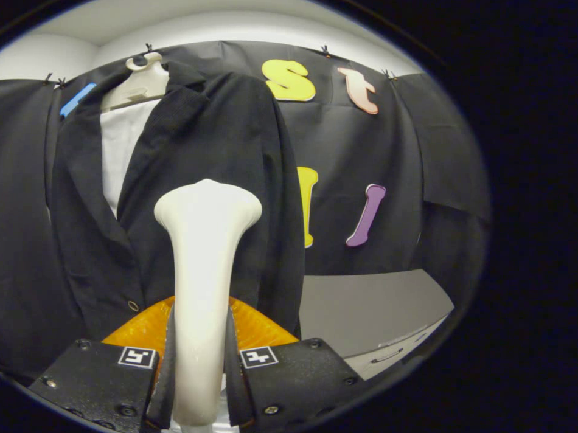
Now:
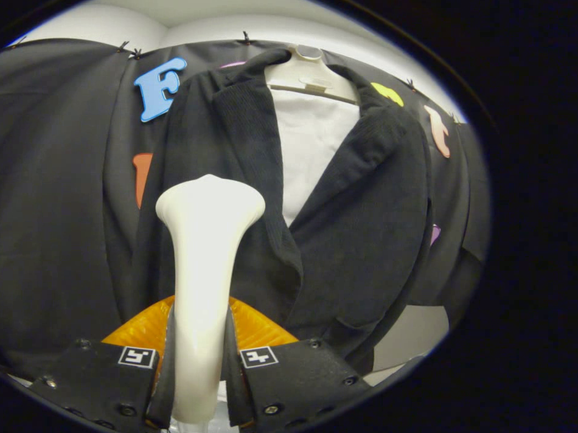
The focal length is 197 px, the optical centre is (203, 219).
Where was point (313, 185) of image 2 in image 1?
[125, 179]
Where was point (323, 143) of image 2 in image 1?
[130, 144]
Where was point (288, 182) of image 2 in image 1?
[111, 183]
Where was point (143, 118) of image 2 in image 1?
hidden
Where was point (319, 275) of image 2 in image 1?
[146, 246]
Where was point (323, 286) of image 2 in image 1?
[154, 255]
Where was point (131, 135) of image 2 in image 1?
hidden
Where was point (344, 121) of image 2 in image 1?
[144, 120]
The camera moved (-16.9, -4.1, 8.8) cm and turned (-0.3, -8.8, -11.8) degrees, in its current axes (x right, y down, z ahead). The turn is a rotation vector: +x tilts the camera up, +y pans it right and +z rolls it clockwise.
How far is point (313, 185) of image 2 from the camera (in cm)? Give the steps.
Same point in image 1: (125, 179)
Lens distortion: too large to triangulate
Depth by eye ≈ 18.0 cm
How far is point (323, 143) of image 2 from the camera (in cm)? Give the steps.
Same point in image 1: (130, 144)
Lens distortion: too large to triangulate
Depth by eye ≈ 16.7 cm
